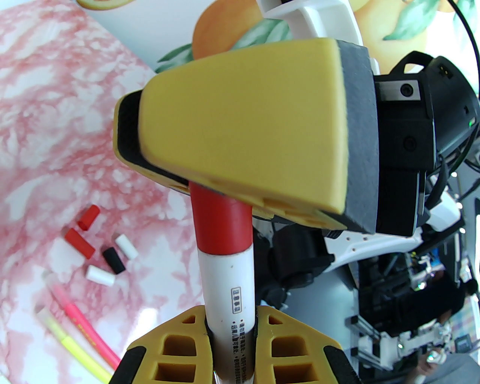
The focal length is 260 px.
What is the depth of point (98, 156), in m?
0.31
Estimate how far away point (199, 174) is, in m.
0.04
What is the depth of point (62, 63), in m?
0.31
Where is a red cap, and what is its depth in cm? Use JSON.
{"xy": [219, 221], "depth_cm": 6.0}
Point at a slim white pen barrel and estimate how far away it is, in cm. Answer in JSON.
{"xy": [225, 278], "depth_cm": 6.4}
